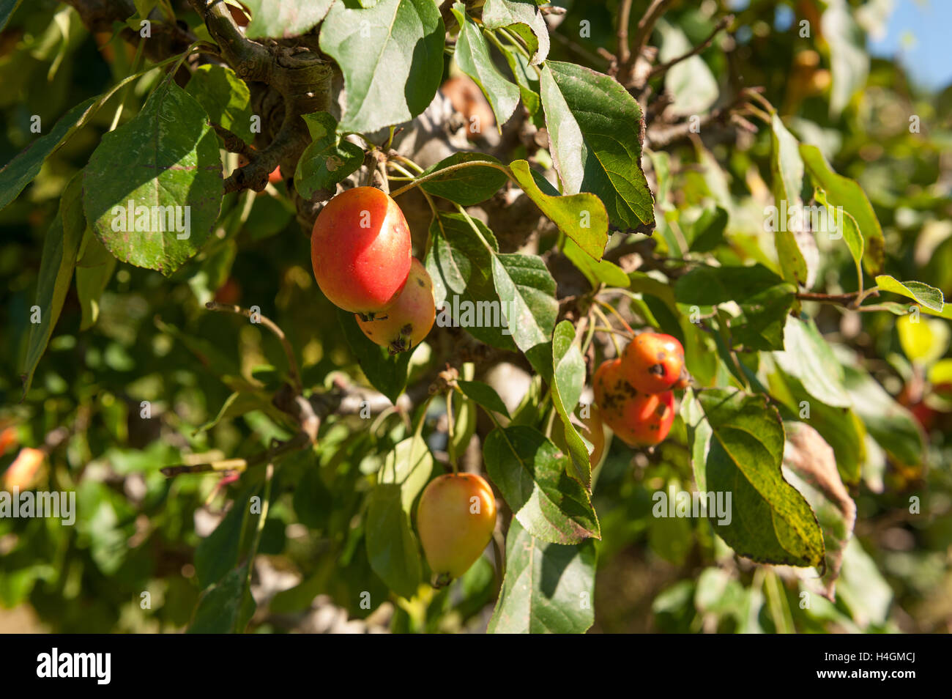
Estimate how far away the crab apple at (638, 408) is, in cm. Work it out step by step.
Opposite edges: (593, 382), (670, 429)
True span ≈ 3.2 cm
Apparent span = √((670 − 593)² + (429 − 382)²) = 90 px
Focal length ≈ 1470 px
Distance = focal length × true span ÷ apparent span = 1470 × 3.2 ÷ 90 = 52.3 cm
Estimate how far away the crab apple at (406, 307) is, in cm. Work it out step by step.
Opposite edges: (366, 336), (429, 274)
True span ≈ 2.8 cm
Apparent span = √((429 − 366)² + (336 − 274)²) = 88 px
Distance = focal length × true span ÷ apparent span = 1470 × 2.8 ÷ 88 = 46.8 cm
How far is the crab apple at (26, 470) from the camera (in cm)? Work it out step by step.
Opposite edges: (38, 449), (12, 492)
True span ≈ 2.5 cm
Apparent span = √((38 − 12)² + (492 − 449)²) = 50 px
Distance = focal length × true span ÷ apparent span = 1470 × 2.5 ÷ 50 = 73.5 cm
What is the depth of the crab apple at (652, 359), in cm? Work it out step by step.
Opposite edges: (620, 359), (685, 359)
True span ≈ 2.2 cm
Apparent span = 685 − 620 = 65 px
Distance = focal length × true span ÷ apparent span = 1470 × 2.2 ÷ 65 = 49.8 cm
